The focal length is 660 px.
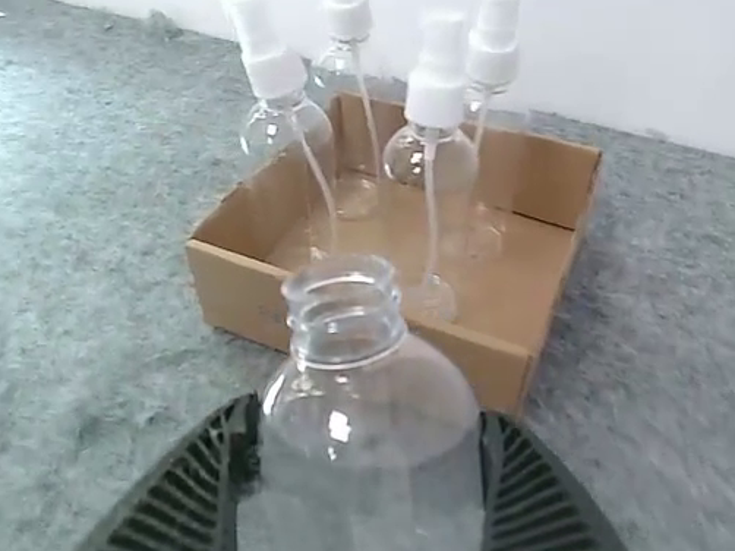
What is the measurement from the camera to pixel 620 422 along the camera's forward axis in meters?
0.274

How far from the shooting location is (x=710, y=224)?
36.1 cm

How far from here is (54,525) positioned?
0.805ft

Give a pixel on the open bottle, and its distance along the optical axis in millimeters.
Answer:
(359, 374), 120 millimeters

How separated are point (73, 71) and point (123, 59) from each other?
3.7 centimetres

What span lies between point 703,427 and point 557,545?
0.718 feet

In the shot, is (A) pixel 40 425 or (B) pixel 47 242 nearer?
(A) pixel 40 425

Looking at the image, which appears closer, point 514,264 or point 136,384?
point 136,384

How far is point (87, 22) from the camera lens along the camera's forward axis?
0.568 metres

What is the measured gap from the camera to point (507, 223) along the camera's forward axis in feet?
1.227

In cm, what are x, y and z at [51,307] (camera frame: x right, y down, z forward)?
(-15.2, 1.5, 32.3)

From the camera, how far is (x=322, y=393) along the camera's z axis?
0.120 m

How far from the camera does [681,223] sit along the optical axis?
1.187 ft

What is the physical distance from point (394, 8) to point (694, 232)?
0.275 metres

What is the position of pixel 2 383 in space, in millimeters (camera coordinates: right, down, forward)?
(-159, 47, 291)

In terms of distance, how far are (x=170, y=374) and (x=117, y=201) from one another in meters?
0.139

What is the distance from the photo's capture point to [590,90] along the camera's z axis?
0.465 meters
